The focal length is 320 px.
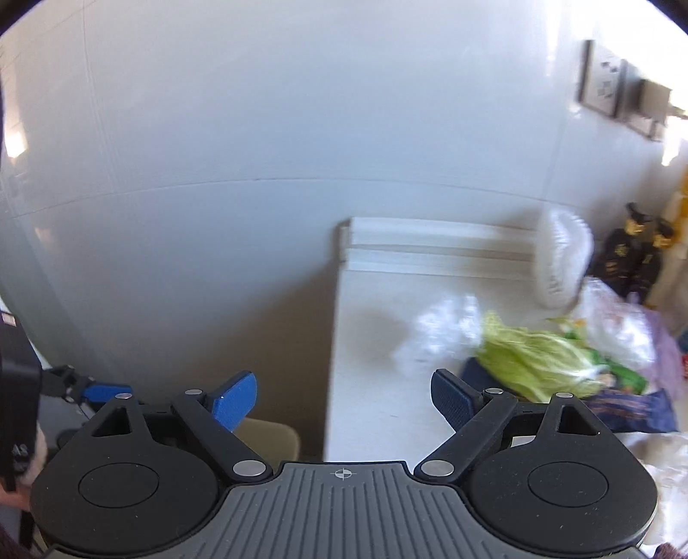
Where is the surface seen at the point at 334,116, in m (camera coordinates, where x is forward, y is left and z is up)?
(0.303, 0.013, 0.191)

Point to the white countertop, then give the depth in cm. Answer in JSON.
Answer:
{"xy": [370, 387], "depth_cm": 28.0}

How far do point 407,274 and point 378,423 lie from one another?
0.207m

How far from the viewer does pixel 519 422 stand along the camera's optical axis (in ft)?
0.248

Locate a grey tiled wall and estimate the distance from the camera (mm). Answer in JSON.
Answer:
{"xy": [215, 172], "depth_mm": 345}

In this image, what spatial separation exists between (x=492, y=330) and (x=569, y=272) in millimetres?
147

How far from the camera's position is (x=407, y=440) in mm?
241

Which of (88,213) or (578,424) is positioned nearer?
(578,424)

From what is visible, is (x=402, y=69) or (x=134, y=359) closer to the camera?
(x=402, y=69)

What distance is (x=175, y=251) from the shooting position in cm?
42.1

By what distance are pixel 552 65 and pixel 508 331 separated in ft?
1.001

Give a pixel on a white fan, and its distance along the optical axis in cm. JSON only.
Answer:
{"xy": [559, 262], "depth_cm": 30.5}

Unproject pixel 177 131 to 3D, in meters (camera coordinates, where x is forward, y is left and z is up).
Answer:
(0.306, 0.202, 0.195)

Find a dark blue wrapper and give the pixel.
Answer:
(632, 411)

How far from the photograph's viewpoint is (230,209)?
0.378m

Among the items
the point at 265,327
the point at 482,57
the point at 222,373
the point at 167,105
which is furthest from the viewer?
the point at 222,373

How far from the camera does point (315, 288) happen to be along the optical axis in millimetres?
460

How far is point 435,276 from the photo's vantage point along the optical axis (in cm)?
40.2

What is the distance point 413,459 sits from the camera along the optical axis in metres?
0.228

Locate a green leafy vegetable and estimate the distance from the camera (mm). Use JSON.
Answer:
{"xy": [538, 361], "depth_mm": 234}

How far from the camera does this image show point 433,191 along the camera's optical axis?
357 mm

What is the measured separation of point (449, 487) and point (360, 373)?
0.808 feet
